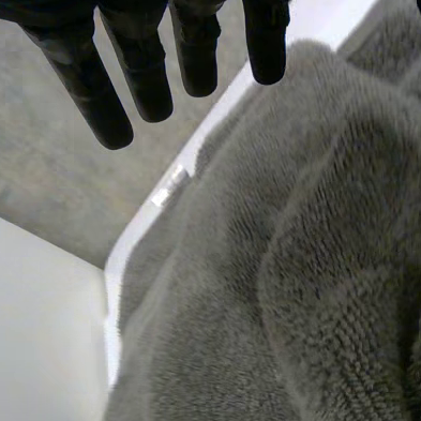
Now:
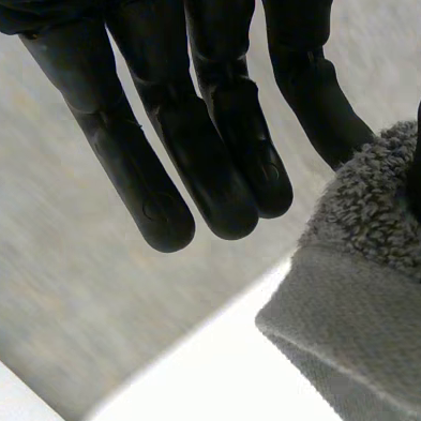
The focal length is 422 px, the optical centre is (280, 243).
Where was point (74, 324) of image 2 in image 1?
[47, 137]
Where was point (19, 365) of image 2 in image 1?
[0, 207]
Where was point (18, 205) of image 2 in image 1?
out of view
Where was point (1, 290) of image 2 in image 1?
out of view
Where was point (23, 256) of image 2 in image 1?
out of view
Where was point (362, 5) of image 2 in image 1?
out of view
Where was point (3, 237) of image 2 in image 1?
out of view
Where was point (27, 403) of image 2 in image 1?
[25, 243]
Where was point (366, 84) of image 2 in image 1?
out of view
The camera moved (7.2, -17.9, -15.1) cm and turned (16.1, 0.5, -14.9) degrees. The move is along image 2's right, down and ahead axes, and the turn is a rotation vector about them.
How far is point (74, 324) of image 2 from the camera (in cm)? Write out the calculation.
In image 1: (47, 137)
Lens distortion: small
With the camera's turn undone = (47, 137) rotated by (-16.1, -0.5, 14.9) degrees = (72, 202)
Parallax in y = 202 - 324 = -122 px
Pixels from centre = 202 - 243 = -41 px
Depth = (focal length * move down - pixels from centre * move ahead) / parallax = (422 * (-17.9) - (-41) * (-15.1)) / (-122) = (-7553.8 - 619.1) / (-122) = -8172.9 / (-122) = 67.0 cm
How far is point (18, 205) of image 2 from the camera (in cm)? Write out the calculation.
In image 1: out of view, so can't triangulate
Depth ≈ 60.9 cm
